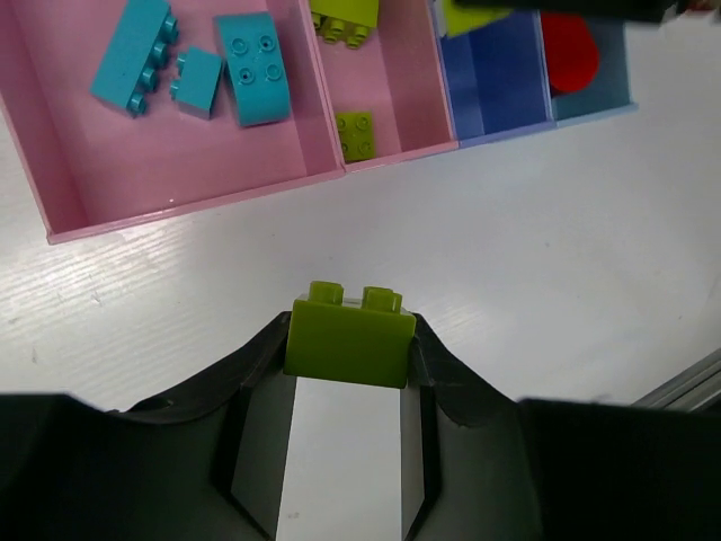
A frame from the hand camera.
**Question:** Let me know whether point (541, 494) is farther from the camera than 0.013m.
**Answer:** yes

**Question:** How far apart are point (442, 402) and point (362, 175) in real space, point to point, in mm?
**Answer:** 269mm

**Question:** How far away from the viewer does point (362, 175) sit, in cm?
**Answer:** 32.6cm

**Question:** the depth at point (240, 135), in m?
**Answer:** 0.292m

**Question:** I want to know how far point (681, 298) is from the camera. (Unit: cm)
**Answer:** 45.4cm

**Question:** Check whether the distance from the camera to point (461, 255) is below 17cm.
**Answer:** no

